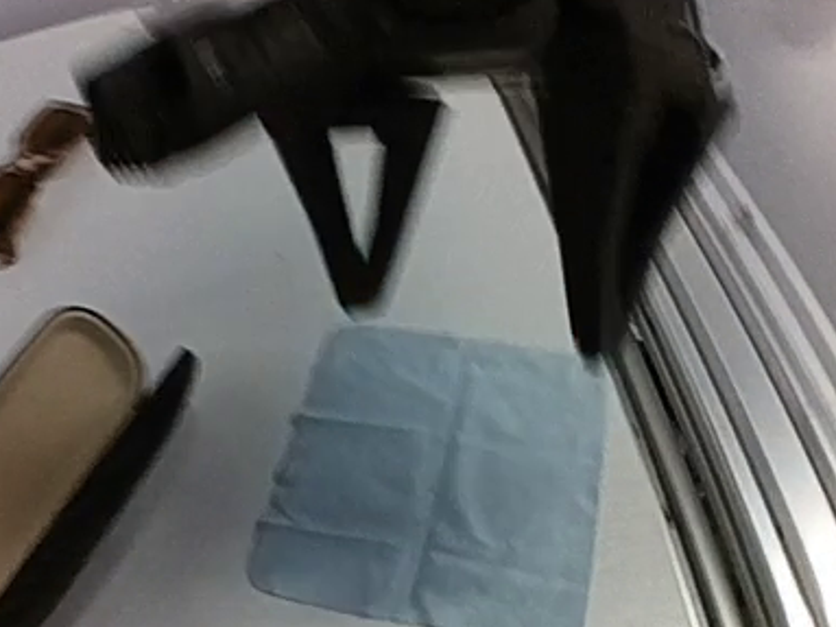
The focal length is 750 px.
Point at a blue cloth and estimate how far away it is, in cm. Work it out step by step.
Position in the image: (437, 486)
Edge pixels: (283, 456), (597, 509)
Span in the image = sqrt((597 - 283)**2 + (509 - 456)**2) = 318 px
Physical span ~ 13.6 cm
Depth = focal length * physical span / span in the image = 750 * 13.6 / 318 = 32.1 cm
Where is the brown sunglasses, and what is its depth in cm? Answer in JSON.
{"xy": [14, 191], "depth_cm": 41.9}
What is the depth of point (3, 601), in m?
0.23
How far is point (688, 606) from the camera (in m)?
0.27
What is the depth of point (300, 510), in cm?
30.5
